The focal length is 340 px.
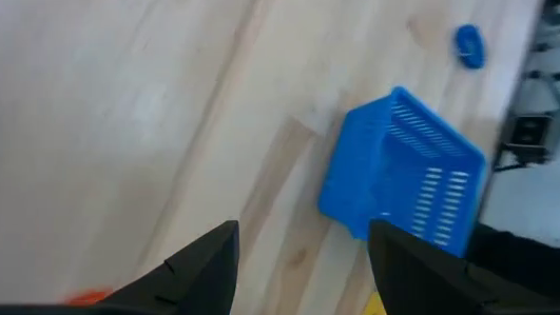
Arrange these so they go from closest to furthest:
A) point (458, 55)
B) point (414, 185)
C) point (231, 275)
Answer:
point (231, 275)
point (414, 185)
point (458, 55)

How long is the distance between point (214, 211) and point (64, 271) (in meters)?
0.090

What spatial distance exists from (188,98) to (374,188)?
0.614ft

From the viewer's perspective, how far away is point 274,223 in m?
0.257

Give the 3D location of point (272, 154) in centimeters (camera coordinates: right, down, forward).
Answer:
(-0.6, -0.2, 24.9)

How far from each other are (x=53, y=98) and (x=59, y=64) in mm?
17

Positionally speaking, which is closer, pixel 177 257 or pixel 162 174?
pixel 177 257

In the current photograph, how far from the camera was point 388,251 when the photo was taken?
9.2 cm

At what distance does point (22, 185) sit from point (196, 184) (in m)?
0.090

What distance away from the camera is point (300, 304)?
27.6 cm

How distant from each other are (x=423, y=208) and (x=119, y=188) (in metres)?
0.282

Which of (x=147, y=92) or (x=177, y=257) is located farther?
(x=147, y=92)

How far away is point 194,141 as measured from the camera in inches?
8.43

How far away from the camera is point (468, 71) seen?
39.6cm

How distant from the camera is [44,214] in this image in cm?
17.2

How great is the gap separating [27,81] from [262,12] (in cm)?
14.5

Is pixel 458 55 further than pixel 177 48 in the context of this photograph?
Yes

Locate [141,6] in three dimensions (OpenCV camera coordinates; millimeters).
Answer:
(-77, -84, 193)

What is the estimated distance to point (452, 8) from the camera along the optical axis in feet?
1.210

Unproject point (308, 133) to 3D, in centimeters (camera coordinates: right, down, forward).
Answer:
(2.2, -1.9, 26.8)

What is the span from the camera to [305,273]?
0.918 feet

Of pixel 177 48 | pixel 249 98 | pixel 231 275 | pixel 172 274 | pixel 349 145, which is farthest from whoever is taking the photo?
pixel 349 145

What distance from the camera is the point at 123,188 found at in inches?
7.58
